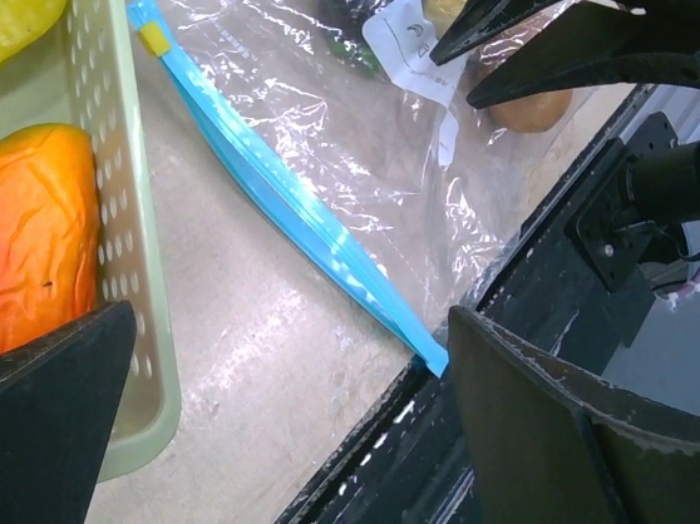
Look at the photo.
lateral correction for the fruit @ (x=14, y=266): Left.
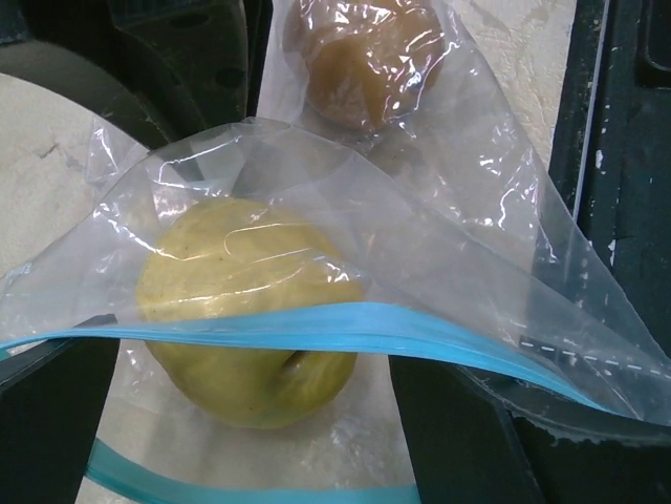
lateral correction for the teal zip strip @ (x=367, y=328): Right.
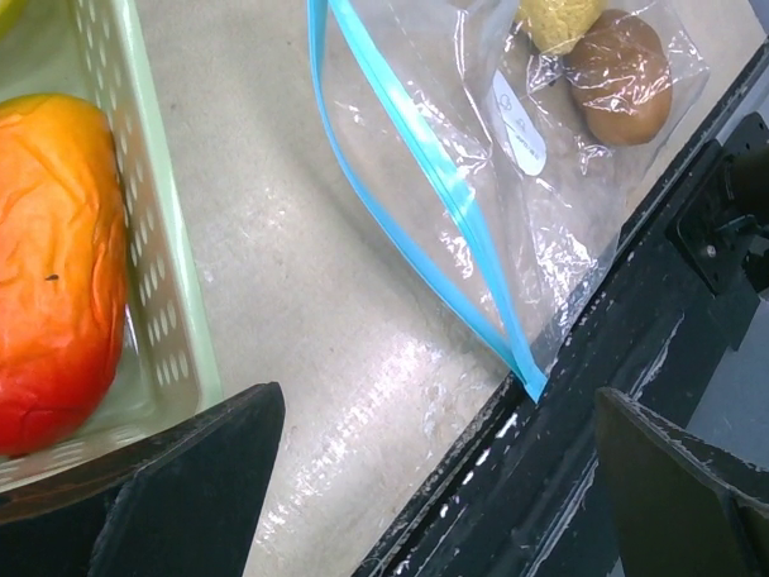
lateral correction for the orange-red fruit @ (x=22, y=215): Left.
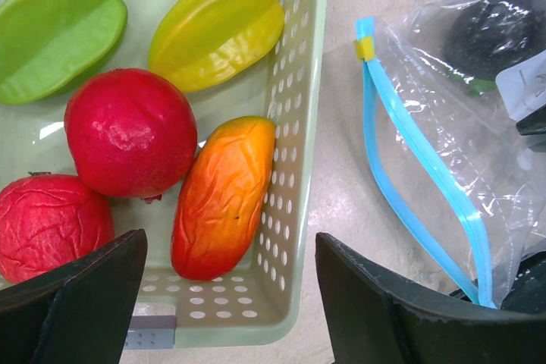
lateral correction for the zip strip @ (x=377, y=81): Right.
